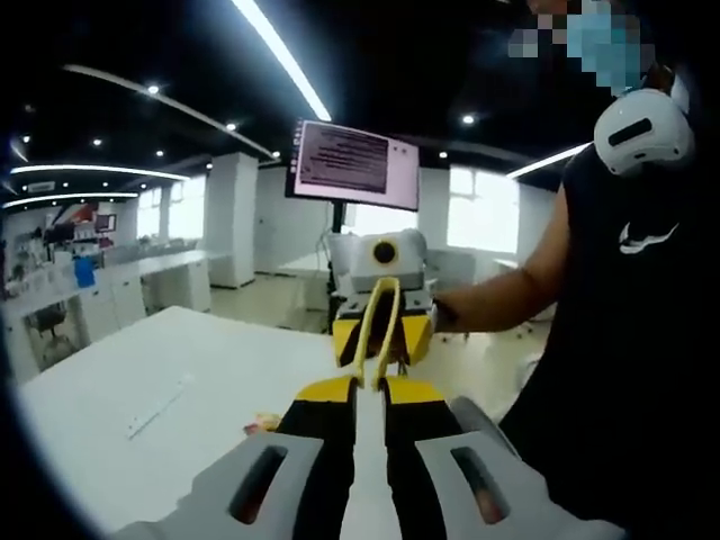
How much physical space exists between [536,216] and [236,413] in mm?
5924

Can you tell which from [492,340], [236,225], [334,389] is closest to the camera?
[334,389]

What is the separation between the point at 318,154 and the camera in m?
0.838

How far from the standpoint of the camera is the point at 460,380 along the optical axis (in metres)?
1.768

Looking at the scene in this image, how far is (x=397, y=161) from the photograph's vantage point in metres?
1.000

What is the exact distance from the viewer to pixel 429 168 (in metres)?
4.473

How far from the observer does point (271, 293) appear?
3.954 m

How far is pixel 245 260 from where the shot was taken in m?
4.252

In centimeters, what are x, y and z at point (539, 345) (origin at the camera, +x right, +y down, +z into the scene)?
(209.6, 87.5, 227.0)

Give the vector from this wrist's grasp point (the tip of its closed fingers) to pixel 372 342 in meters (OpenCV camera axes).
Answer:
(0.008, 0.026, 0.136)

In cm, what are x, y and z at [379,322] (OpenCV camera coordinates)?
(1.2, 5.2, 25.6)

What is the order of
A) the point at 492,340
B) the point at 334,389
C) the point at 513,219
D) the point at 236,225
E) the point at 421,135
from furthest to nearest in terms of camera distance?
the point at 513,219
the point at 236,225
the point at 421,135
the point at 492,340
the point at 334,389

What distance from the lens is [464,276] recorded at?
3.233 m

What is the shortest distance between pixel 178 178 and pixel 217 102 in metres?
3.027

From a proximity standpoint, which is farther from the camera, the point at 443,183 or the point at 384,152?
the point at 443,183

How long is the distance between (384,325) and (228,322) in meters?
0.942

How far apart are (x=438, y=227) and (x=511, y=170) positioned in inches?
85.60

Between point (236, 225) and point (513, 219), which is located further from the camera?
point (513, 219)

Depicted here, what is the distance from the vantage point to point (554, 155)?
2728 mm

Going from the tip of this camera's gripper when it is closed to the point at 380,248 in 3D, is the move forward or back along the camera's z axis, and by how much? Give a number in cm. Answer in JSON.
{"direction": "forward", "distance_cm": 12.1}

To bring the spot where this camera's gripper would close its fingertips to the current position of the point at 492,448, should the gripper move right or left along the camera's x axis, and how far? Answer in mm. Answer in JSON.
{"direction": "right", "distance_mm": 40}

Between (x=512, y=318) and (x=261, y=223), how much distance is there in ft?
17.343

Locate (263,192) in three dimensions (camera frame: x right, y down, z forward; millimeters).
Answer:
(-2318, -1808, 4707)

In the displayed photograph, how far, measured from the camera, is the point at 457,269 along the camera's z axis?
3240 mm

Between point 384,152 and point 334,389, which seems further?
point 384,152

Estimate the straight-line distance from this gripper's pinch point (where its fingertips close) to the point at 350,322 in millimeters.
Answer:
61

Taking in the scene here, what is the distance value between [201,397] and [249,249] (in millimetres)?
4436
